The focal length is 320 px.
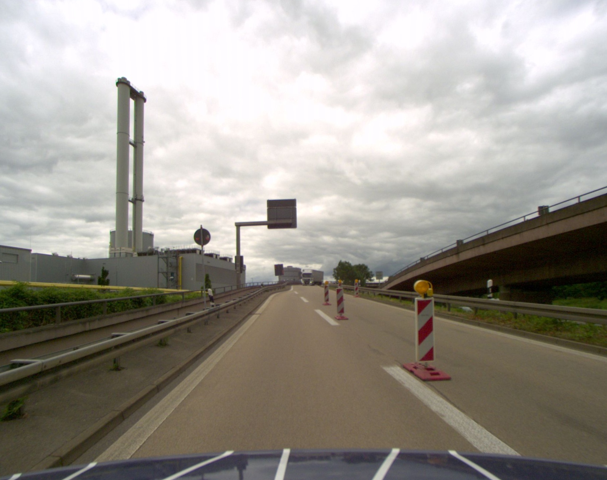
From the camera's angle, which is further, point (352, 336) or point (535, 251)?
point (535, 251)

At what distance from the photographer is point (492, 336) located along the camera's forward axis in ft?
30.3

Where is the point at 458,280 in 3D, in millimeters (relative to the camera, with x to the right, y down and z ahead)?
(15295, 4177, 32790)

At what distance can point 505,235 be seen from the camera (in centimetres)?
1997

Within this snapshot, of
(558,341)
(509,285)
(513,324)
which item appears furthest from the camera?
(509,285)

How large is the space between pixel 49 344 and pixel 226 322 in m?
8.07

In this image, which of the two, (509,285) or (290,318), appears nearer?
(290,318)

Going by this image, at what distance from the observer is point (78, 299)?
1027 centimetres

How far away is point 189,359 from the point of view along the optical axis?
655 centimetres

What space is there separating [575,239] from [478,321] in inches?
411

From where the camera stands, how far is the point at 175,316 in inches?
407

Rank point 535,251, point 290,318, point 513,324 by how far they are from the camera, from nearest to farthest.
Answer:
point 513,324 → point 290,318 → point 535,251

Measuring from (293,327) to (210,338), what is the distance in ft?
11.5

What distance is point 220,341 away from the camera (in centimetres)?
874

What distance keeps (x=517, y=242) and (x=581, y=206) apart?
375 centimetres

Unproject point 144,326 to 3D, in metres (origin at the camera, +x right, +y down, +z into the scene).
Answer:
(-4.24, 2.29, 8.12)

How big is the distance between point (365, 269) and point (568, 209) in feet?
208

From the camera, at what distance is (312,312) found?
16.6 m

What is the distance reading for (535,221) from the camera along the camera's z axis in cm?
1806

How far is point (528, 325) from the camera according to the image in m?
9.59

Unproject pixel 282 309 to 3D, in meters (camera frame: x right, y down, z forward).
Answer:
(-1.33, 4.14, 18.72)

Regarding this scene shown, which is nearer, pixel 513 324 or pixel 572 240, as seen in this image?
pixel 513 324

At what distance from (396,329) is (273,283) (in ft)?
110
